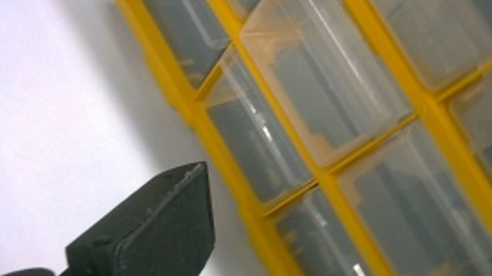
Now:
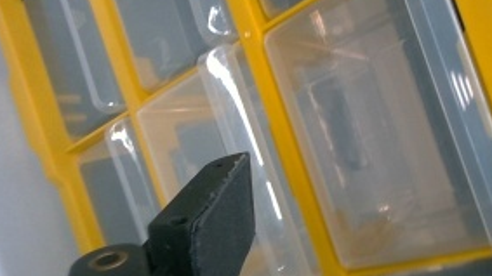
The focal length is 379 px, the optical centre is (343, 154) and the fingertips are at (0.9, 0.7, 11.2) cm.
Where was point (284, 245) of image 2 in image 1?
[380, 93]
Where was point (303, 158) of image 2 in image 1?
[376, 12]
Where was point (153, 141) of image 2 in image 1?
[256, 56]
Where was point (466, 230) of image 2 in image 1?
out of view
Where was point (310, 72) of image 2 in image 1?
out of view
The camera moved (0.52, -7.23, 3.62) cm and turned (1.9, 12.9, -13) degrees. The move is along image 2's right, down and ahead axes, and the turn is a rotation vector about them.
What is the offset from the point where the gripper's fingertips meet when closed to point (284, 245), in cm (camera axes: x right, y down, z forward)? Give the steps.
Match in image 1: (380, 93)
Lens distortion: small
With the camera's turn undone = (380, 93) rotated by (-1.9, -12.9, 13) degrees = (306, 106)
Parallax in y = 106 - 245 = -139 px
Pixels from centre = 106 - 154 = -48 px
Depth = (focal length * move down - pixels from centre * move ahead) / parallax = (379 * (-7.23) - (-48) * 3.62) / (-139) = (-2740.17 - (-173.76)) / (-139) = -2566.41 / (-139) = 18.5 cm
Right of the camera = (x - centre x) * depth / focal length = (284 - 343) * 18.5 / 379 = -2.9 cm
Down from the camera = (y - centre y) * depth / focal length = (245 - 154) * 18.5 / 379 = 4.4 cm
From the fingertips = (right, down, depth) - fingertips = (-2.9, 4.4, 18.5) - (0.9, 0.7, 11.2) = (-3.8, 3.7, 7.3) cm
Between the fingers? no
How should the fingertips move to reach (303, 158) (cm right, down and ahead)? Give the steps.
Match in image 1: (376, 12)
Lens distortion: small
With the camera's turn undone = (376, 12) rotated by (-1.9, -12.9, 13) degrees = (321, 28)
Parallax in y = 28 - 158 = -130 px
Pixels from centre = 28 - 154 = -126 px
Depth = (focal length * move down - pixels from centre * move ahead) / parallax = (379 * (-7.23) - (-126) * 3.62) / (-130) = (-2740.17 - (-456.12)) / (-130) = -2284.05 / (-130) = 17.6 cm
Right of the camera = (x - centre x) * depth / focal length = (303 - 343) * 17.6 / 379 = -1.9 cm
Down from the camera = (y - centre y) * depth / focal length = (158 - 154) * 17.6 / 379 = 0.2 cm
From the fingertips = (right, down, depth) - fingertips = (-1.9, 0.2, 17.6) - (0.9, 0.7, 11.2) = (-2.8, -0.5, 6.4) cm
Between the fingers? no
